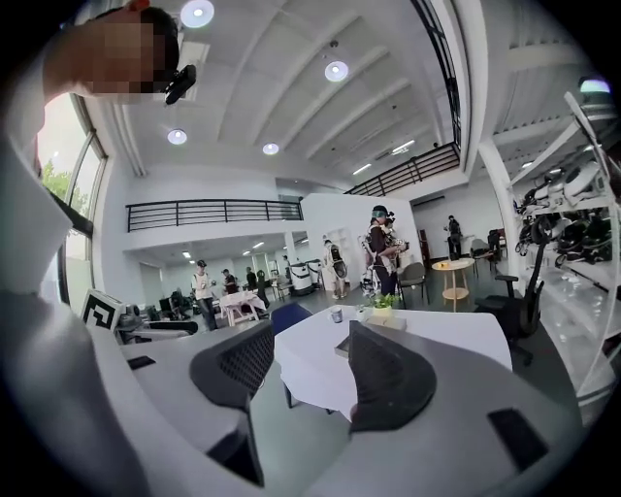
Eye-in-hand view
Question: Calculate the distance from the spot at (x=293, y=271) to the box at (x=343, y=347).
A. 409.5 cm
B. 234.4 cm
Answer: A.

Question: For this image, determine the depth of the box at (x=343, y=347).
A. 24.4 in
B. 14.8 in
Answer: A.

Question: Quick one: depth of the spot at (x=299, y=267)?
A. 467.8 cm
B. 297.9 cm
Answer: A.

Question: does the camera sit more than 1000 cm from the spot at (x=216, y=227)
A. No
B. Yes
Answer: A.

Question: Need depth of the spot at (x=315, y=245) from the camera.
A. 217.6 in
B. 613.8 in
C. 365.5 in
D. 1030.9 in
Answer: A.

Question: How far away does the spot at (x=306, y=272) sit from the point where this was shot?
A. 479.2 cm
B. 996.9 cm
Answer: A.

